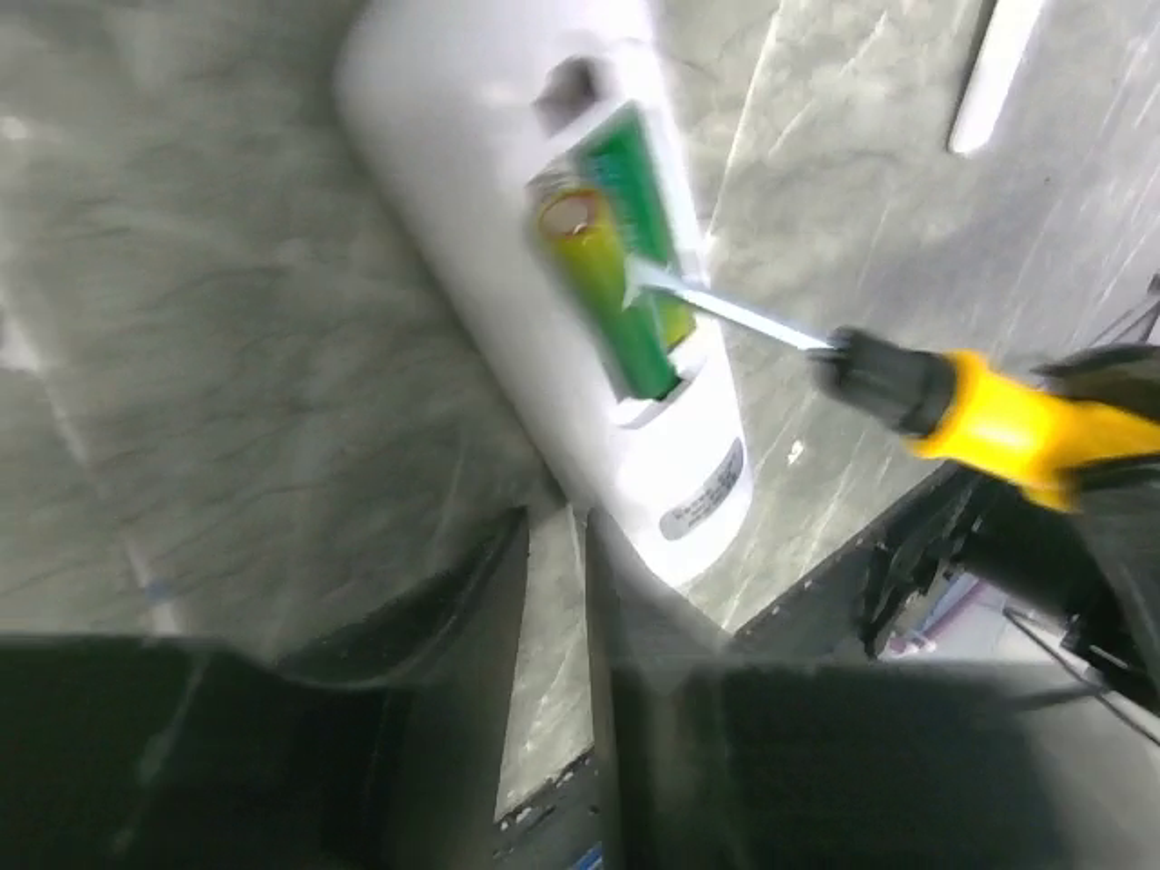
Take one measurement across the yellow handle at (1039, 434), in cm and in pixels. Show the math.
Actual size ~ 1.5 cm
Edges: (1020, 486), (1054, 397)
Size in the image = sqrt((1054 - 1020)**2 + (486 - 397)**2) = 95 px
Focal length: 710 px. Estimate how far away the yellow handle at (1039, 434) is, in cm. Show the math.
Depth = focal length * actual size / size in the image = 710 * 1.5 / 95 = 11.2 cm
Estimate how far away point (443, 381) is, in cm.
12.3
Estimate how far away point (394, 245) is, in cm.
10.6
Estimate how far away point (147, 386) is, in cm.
9.2
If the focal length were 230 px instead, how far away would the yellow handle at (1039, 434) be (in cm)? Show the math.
Depth = focal length * actual size / size in the image = 230 * 1.5 / 95 = 3.6 cm
